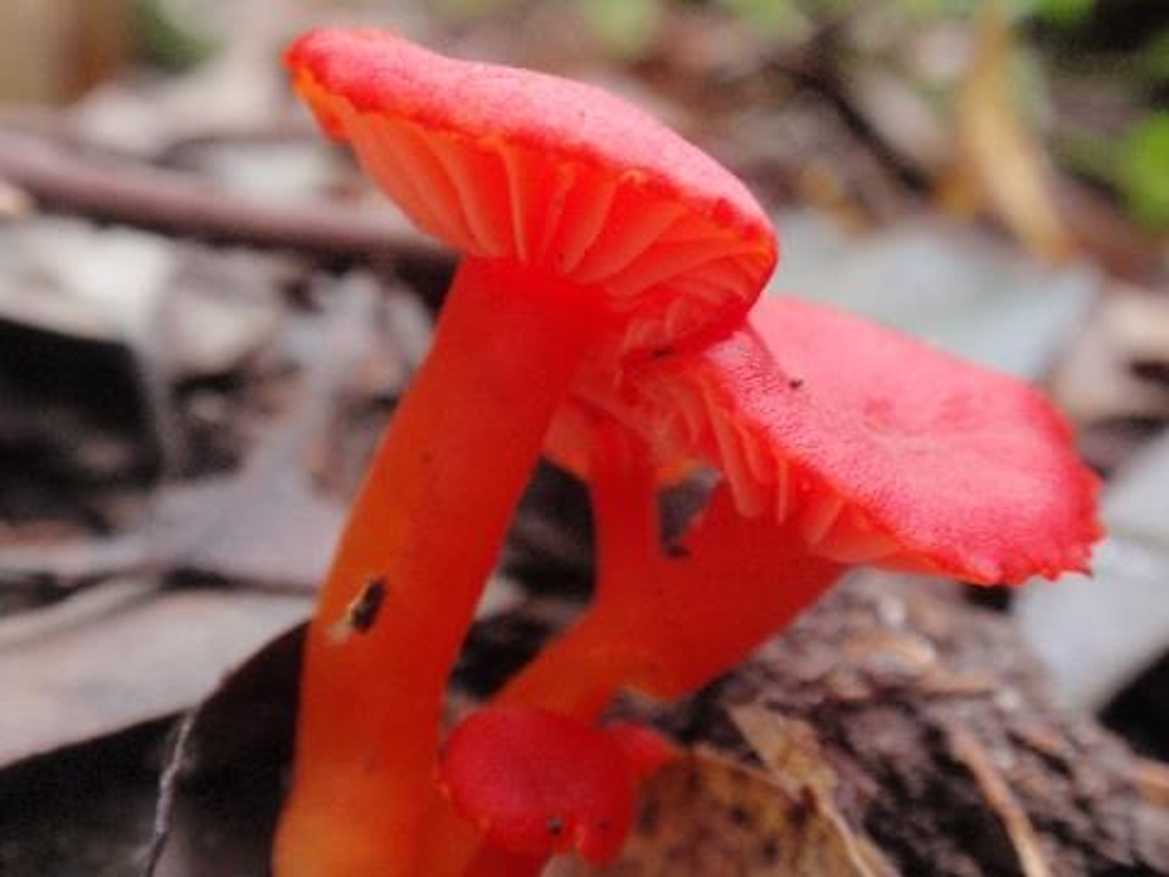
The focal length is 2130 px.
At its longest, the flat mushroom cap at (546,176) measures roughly 0.9 in.
